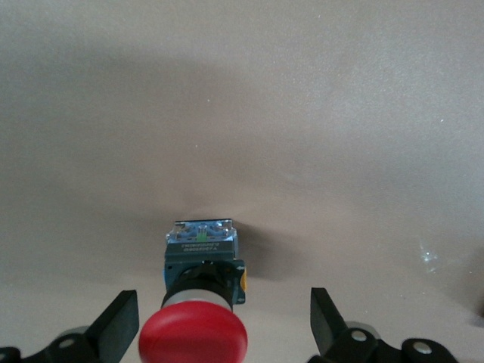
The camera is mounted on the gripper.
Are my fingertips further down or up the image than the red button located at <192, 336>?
Up.
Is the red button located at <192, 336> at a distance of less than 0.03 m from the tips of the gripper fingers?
No.
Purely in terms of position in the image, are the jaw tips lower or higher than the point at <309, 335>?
Higher.
